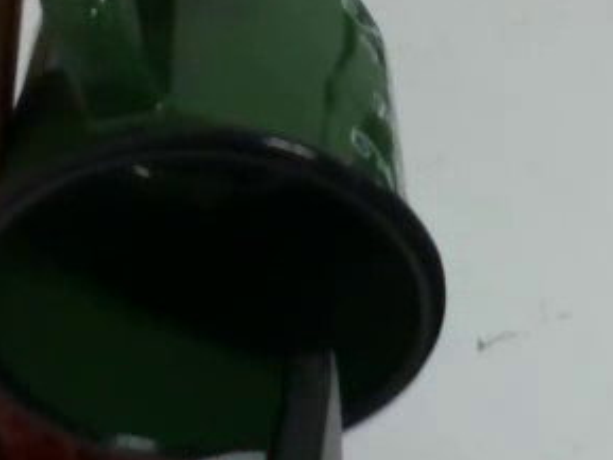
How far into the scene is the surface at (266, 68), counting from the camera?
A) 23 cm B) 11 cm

A) 23 cm

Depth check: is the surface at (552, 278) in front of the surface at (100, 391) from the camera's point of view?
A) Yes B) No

B) No

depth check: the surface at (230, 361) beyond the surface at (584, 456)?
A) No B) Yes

A) No

